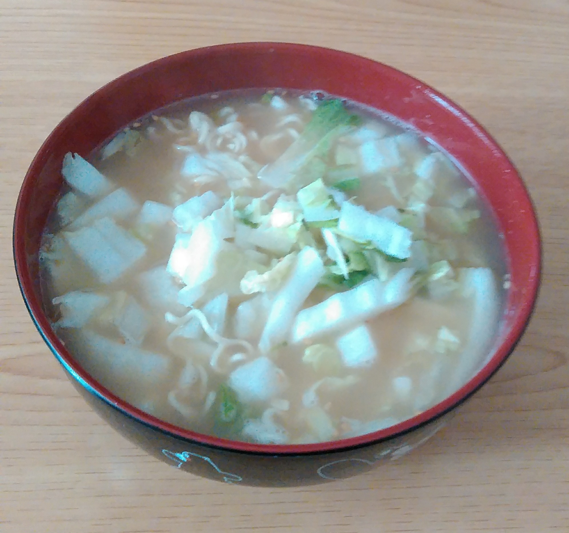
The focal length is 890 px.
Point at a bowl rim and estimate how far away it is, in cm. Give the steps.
Position in the image: (275, 448)
Edge pixels: (16, 265), (534, 301)
Size in pixels = sqrt((534 - 16)^2 + (301 - 265)^2) = 519 px
Actual size ≈ 13.4 cm
Depth = focal length * actual size / size in pixels = 890 * 13.4 / 519 = 23.0 cm
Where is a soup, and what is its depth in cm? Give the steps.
Position in the image: (272, 267)
Edge pixels: (43, 247), (500, 288)
Size in pixels = sqrt((500 - 43)^2 + (288 - 247)^2) = 459 px
Actual size ≈ 14.2 cm
Depth = focal length * actual size / size in pixels = 890 * 14.2 / 459 = 27.5 cm
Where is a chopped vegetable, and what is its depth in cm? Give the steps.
Position in the image: (352, 307)
Edge pixels: (292, 332), (409, 282)
Size in pixels = sqrt((409 - 292)^2 + (332 - 282)^2) = 127 px
Actual size ≈ 3.8 cm
Depth = focal length * actual size / size in pixels = 890 * 3.8 / 127 = 26.6 cm
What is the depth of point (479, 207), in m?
0.298
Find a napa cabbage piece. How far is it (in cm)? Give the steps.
Position in the image: (478, 321)
Edge pixels: (453, 391), (485, 267)
Size in pixels = sqrt((485 - 453)^2 + (391 - 267)^2) = 128 px
Actual size ≈ 3.9 cm
Depth = focal length * actual size / size in pixels = 890 * 3.9 / 128 = 27.1 cm
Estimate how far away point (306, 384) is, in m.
0.261
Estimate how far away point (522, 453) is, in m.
0.269
